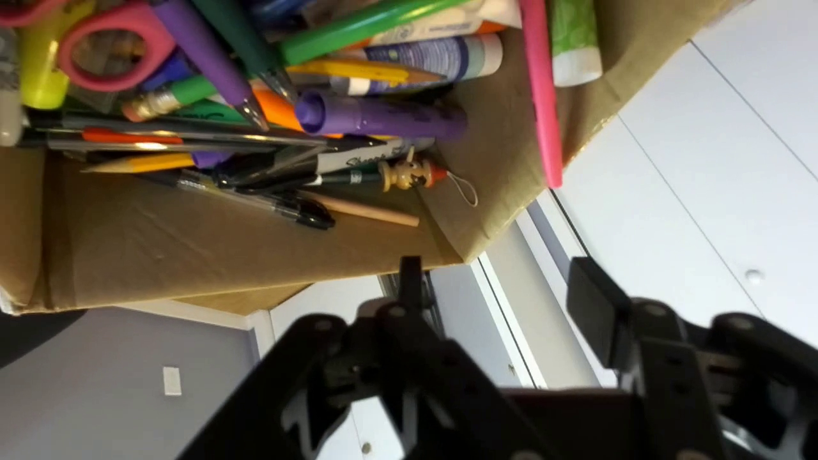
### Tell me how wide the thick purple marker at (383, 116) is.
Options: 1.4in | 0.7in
0.7in

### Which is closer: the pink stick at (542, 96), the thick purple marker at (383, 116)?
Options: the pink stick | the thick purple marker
the pink stick

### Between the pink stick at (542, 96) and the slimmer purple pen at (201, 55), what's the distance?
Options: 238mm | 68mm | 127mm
127mm

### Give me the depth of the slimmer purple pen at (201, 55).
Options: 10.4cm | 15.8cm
15.8cm

